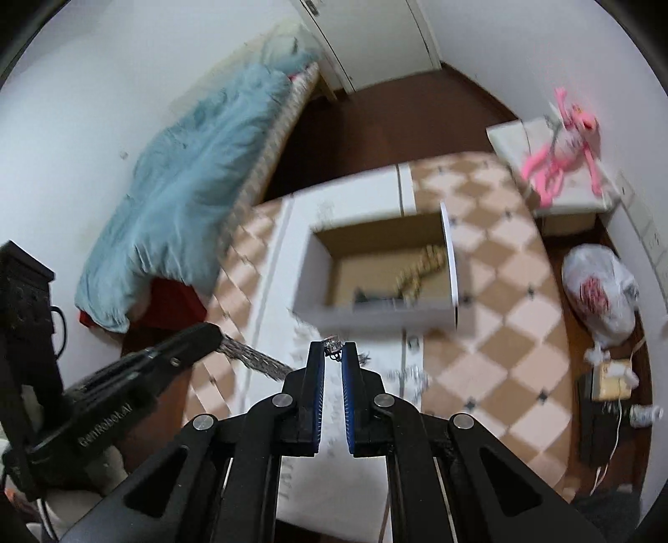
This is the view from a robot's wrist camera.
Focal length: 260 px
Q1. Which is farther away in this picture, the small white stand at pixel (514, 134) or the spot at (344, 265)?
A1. the small white stand at pixel (514, 134)

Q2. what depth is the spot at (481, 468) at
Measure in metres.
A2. about 0.045 m

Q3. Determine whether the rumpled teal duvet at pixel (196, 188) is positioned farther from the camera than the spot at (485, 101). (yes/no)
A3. no

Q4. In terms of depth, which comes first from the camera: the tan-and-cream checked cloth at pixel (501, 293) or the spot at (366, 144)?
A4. the tan-and-cream checked cloth at pixel (501, 293)

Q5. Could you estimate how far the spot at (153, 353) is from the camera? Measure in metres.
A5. about 0.121 m

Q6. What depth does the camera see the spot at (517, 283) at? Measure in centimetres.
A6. about 24.9 cm

